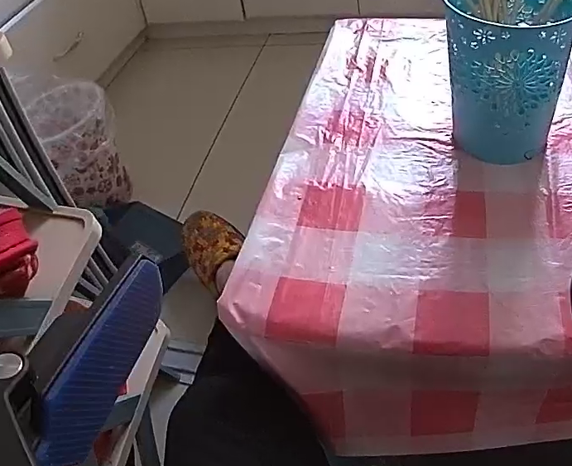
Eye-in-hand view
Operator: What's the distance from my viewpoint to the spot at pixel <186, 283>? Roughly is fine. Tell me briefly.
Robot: Roughly 98 centimetres from the viewpoint.
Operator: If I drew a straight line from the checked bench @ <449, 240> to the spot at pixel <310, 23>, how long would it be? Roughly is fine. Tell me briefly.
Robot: roughly 127 centimetres
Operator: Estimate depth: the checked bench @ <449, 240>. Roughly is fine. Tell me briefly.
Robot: Around 41 centimetres.
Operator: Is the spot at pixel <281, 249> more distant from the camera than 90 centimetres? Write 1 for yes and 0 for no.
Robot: 0
